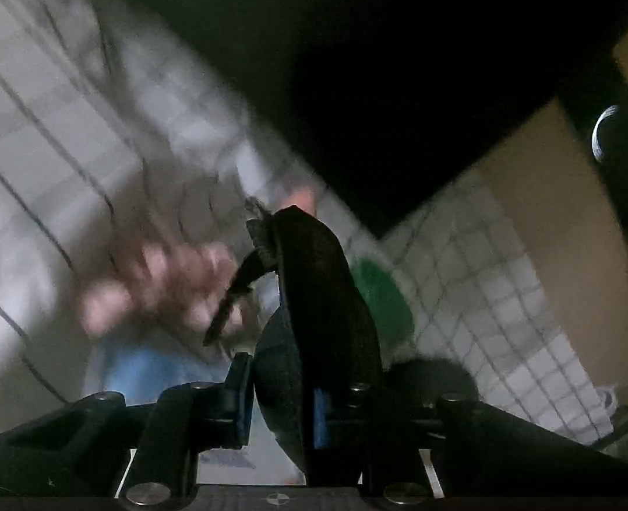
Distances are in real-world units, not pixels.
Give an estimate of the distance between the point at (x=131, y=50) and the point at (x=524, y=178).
roughly 411mm
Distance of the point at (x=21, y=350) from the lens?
roughly 139mm
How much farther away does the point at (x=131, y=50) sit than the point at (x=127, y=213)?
roughly 124mm
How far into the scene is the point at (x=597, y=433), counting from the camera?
roughly 544mm
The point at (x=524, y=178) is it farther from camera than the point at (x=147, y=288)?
yes
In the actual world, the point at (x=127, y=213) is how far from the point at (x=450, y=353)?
roughly 414mm
